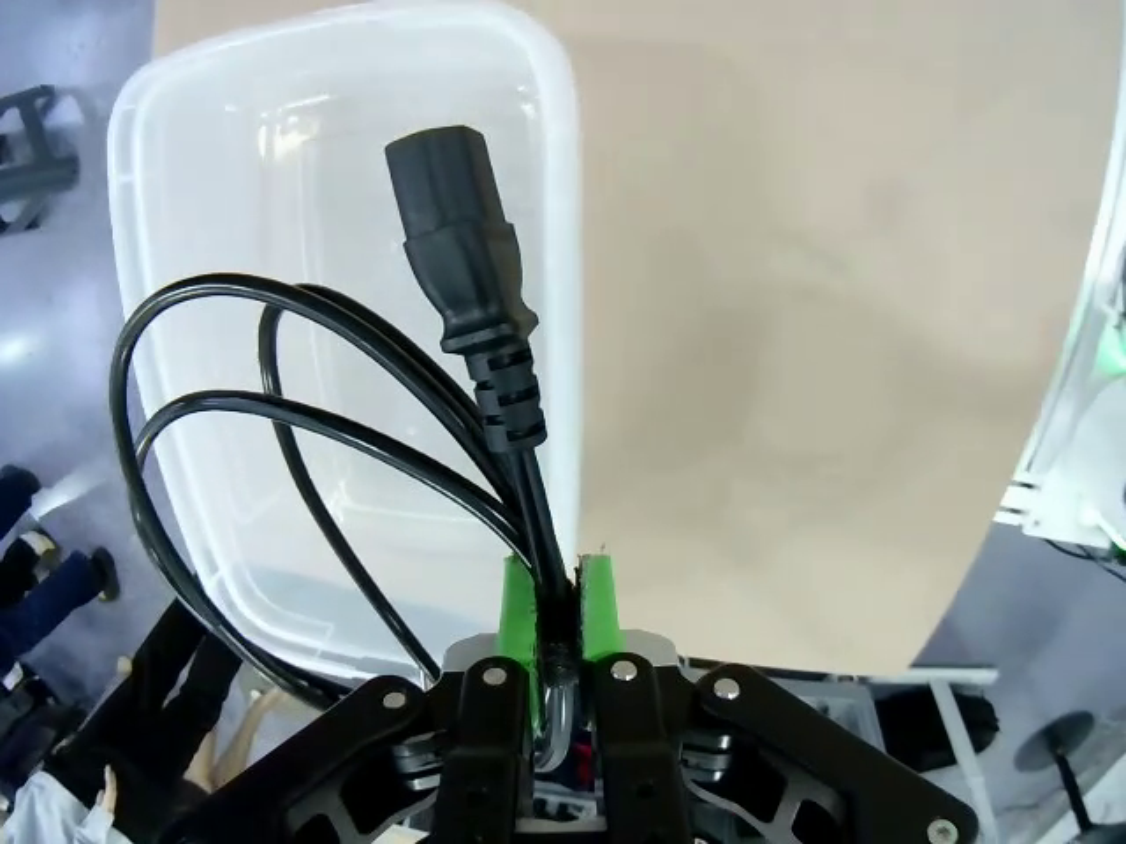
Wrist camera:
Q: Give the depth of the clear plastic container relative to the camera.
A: ~30.2 cm
